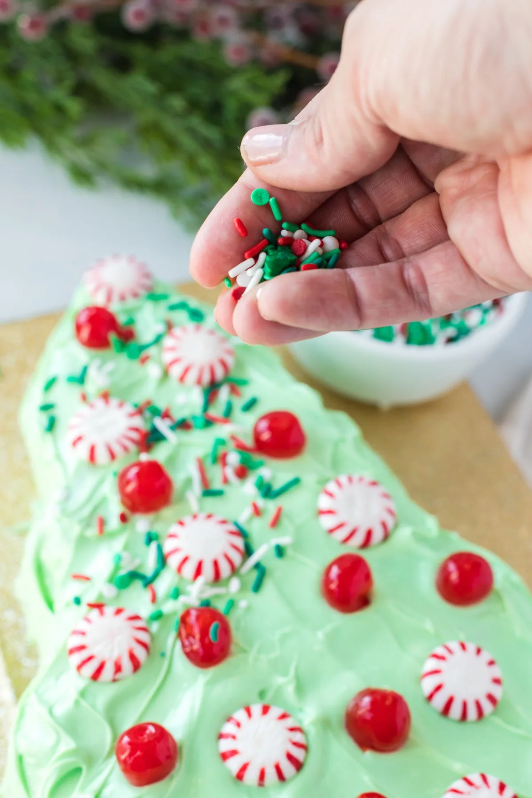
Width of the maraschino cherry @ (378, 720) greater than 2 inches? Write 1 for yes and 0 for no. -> 0
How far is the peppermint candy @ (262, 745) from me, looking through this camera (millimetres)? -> It's roughly 343 millimetres from the lens.
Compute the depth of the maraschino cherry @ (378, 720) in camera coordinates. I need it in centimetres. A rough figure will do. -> 35 centimetres.
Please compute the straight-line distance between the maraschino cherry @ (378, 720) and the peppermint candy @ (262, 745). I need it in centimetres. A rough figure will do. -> Close to 3 centimetres.
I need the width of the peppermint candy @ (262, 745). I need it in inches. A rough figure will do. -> Around 1 inch across.
